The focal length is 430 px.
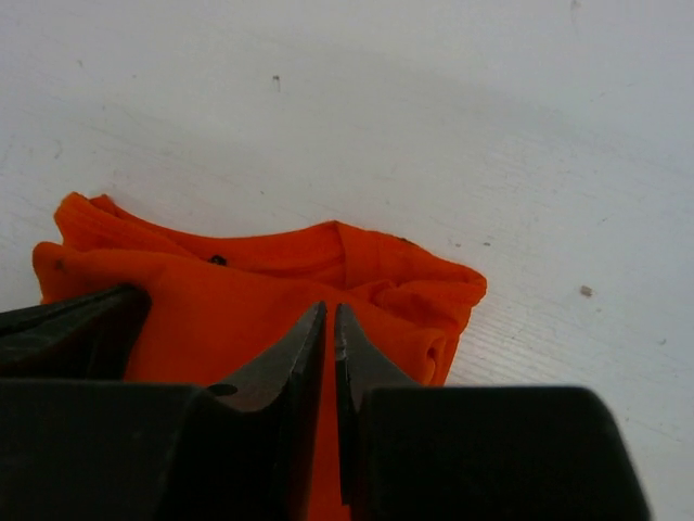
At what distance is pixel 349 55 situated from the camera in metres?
0.245

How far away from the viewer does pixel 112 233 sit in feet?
0.722

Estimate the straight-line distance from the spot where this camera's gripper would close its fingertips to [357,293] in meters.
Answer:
0.063

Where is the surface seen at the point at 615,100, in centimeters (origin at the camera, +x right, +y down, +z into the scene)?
(14.6, -9.0, 22.8)

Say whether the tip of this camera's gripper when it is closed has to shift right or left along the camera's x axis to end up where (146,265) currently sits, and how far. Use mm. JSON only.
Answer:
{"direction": "left", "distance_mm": 90}

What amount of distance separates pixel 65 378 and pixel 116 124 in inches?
6.51

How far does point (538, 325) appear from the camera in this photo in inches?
8.62

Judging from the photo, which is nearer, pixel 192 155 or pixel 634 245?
pixel 634 245

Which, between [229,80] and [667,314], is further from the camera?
[229,80]

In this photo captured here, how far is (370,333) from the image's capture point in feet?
0.639

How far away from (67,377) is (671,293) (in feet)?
0.910

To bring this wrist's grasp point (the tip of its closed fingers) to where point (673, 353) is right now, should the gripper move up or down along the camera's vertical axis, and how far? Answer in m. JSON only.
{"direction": "down", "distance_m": 0.027}

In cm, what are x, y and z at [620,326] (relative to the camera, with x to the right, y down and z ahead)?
(14.0, 3.0, 21.5)

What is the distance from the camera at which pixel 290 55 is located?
0.815ft

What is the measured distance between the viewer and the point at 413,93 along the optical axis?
239 mm

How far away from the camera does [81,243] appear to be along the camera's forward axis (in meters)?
0.220

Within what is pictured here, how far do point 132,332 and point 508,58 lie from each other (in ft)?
0.801

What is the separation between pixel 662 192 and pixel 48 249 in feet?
1.005

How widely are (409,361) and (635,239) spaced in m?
0.139

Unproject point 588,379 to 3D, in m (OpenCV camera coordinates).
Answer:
(0.122, 0.057, 0.214)

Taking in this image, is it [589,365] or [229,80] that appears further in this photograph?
[229,80]

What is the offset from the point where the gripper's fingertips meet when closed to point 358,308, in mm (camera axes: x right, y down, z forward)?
(12, 3, 53)

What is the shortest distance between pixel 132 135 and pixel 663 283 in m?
0.306

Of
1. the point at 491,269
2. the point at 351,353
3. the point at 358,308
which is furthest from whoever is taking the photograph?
the point at 491,269

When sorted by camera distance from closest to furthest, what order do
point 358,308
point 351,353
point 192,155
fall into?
point 351,353
point 358,308
point 192,155

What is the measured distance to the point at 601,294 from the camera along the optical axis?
218 millimetres

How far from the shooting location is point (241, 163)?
9.59 inches
